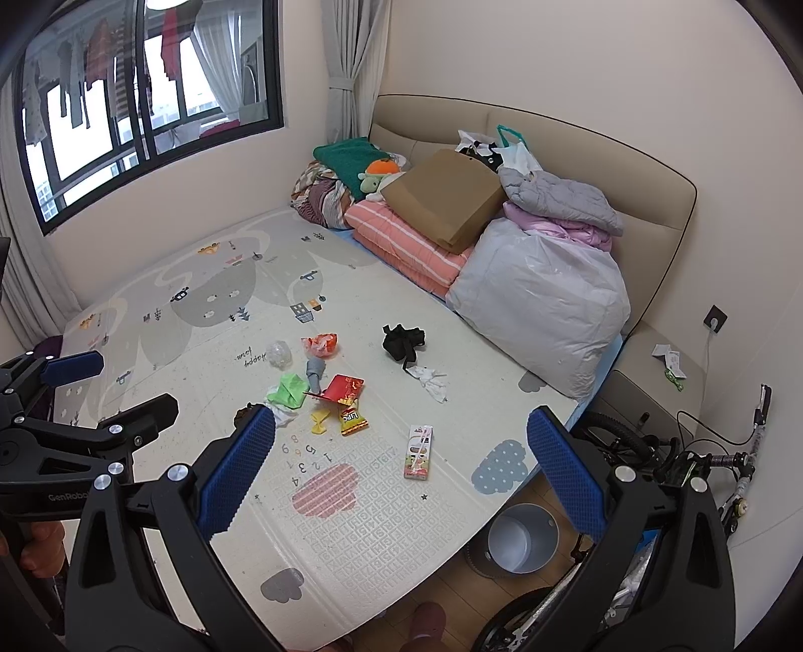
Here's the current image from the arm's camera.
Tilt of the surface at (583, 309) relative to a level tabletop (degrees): 54
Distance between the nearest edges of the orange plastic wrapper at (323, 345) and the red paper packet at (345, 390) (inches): 3
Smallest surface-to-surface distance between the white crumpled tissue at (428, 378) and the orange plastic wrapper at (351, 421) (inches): 7
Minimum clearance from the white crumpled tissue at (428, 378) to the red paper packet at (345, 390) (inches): 5
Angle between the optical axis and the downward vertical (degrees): 45
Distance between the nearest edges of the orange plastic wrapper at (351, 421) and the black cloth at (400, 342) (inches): 6
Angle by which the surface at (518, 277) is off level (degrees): 65
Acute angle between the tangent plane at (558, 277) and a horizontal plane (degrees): 25
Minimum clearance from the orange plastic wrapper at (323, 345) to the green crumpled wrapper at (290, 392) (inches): 3
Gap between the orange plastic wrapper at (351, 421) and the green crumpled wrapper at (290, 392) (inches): 4
